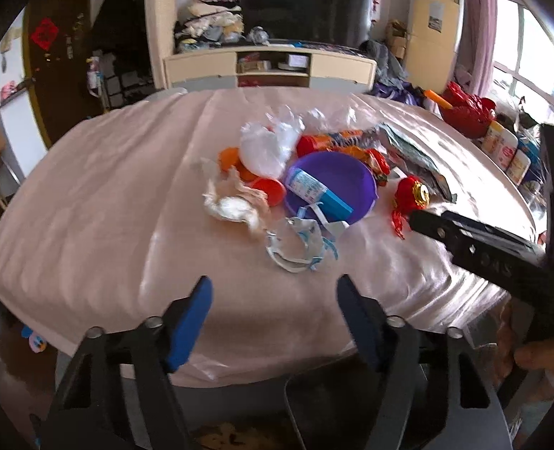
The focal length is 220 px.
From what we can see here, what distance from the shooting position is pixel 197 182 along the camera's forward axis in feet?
0.655

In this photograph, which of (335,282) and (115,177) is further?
(115,177)

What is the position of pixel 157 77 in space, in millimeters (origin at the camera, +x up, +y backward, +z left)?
(980, -1057, 795)

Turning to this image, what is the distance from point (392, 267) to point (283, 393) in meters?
0.115

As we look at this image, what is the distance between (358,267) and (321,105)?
1.148ft

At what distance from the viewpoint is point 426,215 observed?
13.8 centimetres

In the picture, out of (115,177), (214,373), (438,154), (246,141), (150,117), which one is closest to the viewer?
(214,373)

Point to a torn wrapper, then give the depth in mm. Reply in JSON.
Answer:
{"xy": [296, 249], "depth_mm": 155}

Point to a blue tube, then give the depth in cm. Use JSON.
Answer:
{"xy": [316, 192], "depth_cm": 16.4}

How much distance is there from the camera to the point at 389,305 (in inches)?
5.19

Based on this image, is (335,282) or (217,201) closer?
(335,282)

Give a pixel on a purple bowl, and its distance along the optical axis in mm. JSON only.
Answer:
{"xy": [343, 177], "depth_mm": 176}

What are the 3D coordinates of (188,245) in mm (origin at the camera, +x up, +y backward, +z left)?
(-15, -151, 64)

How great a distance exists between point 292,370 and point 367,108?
485 mm

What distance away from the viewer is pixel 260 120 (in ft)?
1.000

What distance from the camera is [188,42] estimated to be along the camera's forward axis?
3.527 ft

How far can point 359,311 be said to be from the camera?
0.270ft

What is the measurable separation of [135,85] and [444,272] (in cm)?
219.6

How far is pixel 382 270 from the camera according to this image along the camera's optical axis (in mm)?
145

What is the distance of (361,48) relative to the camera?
4.396 ft
